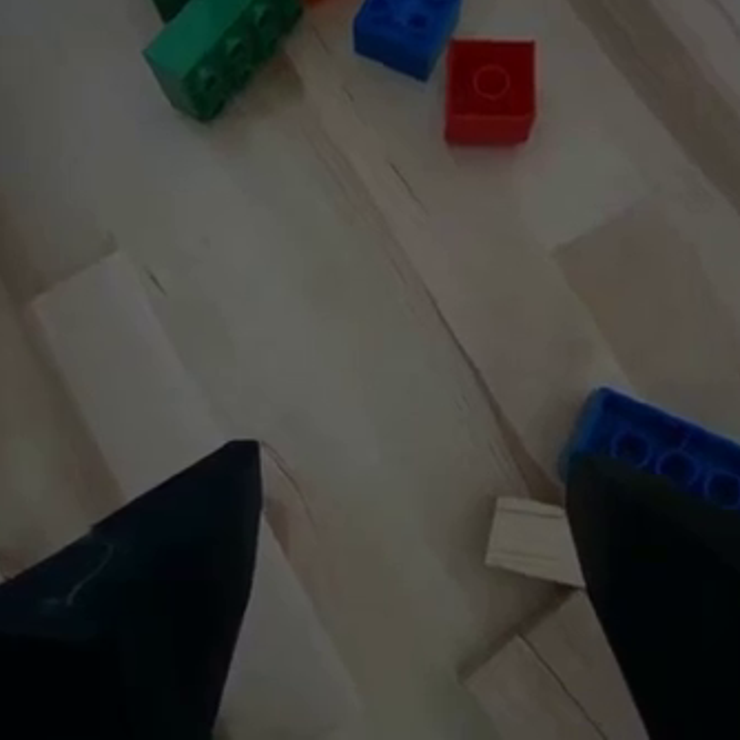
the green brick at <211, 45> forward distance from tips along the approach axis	7 in
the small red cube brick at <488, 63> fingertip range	8 in
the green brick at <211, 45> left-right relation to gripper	Left
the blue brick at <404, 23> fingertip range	8 in
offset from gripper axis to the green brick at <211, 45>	Left: 2 in / up: 3 in
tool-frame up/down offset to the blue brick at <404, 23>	Up: 3 in
